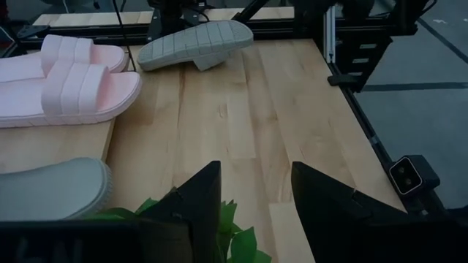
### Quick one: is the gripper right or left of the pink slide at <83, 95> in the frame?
right

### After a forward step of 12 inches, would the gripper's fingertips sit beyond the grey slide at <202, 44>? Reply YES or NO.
NO

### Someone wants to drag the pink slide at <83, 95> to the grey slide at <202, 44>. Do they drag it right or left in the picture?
right

